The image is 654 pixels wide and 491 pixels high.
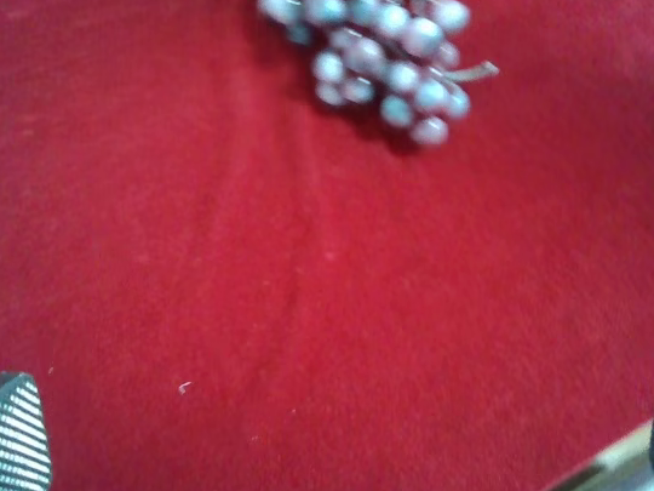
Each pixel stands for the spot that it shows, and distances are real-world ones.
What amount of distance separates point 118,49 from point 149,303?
15.8 cm

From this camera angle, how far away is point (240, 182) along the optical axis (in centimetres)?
41.0

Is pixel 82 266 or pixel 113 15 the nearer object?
pixel 82 266

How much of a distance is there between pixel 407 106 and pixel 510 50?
0.323 feet

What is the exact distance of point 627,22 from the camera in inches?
18.64

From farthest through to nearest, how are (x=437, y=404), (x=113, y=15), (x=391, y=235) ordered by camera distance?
(x=113, y=15)
(x=391, y=235)
(x=437, y=404)

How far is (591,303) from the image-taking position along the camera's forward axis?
40.0 centimetres

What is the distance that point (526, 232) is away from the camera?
1.355ft

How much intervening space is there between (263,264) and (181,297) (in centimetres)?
4.6

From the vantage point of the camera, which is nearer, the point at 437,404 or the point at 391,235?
the point at 437,404

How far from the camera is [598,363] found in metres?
0.388

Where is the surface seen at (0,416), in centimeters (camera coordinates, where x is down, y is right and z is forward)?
(2.4, -4.6, 10.5)

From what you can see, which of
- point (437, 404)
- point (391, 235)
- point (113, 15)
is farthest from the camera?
point (113, 15)

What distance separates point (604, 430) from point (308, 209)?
191mm

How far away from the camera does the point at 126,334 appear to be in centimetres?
37.4

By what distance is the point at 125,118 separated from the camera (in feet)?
1.376

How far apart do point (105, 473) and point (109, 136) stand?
0.593 ft

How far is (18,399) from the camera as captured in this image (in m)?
0.110

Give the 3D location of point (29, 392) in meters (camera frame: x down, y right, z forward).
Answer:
(0.023, -0.046, 0.115)

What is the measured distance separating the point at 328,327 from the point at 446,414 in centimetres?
7.3

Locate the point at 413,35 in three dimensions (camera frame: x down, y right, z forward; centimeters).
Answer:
(-11.0, 4.6, 39.0)

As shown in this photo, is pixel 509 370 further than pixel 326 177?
No

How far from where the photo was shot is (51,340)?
371 mm
